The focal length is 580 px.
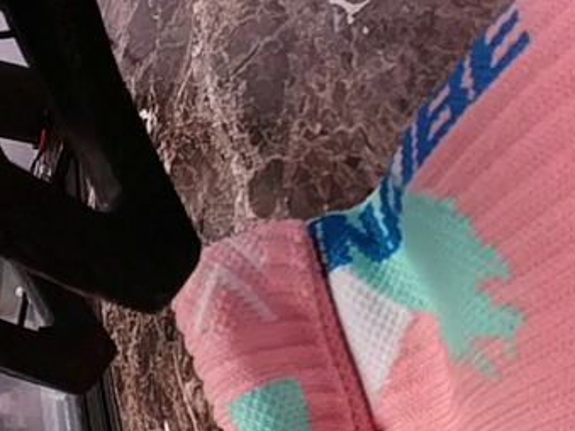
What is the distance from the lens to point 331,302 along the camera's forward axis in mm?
103

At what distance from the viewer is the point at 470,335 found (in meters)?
0.075

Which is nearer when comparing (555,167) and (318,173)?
(555,167)

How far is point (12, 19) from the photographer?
8.8cm

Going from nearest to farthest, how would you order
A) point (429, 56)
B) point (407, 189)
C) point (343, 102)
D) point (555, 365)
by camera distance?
point (555, 365), point (407, 189), point (429, 56), point (343, 102)

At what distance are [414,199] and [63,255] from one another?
2.00 inches

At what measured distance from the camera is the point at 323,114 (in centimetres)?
13.5

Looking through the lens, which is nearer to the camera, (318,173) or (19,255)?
(19,255)

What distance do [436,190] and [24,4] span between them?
0.236ft

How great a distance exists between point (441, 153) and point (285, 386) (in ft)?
0.149

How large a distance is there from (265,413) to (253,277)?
0.94 inches

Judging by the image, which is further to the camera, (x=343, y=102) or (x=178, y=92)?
(x=178, y=92)

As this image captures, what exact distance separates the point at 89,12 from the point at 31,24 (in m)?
0.010

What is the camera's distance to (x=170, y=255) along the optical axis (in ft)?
0.282

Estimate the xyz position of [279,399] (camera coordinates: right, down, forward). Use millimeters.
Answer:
(-2, 30, 92)

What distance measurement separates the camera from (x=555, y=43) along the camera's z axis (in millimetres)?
64

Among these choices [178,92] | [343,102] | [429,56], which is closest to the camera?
[429,56]

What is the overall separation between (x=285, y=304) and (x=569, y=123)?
0.188 feet

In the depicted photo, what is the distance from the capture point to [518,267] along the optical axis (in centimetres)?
6.9

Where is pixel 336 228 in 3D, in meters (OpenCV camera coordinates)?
(0.009, 0.002, 0.107)

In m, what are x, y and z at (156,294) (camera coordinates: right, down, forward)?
(-0.019, 0.011, 0.082)

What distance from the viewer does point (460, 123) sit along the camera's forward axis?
7.6 centimetres

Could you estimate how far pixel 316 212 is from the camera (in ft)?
0.427
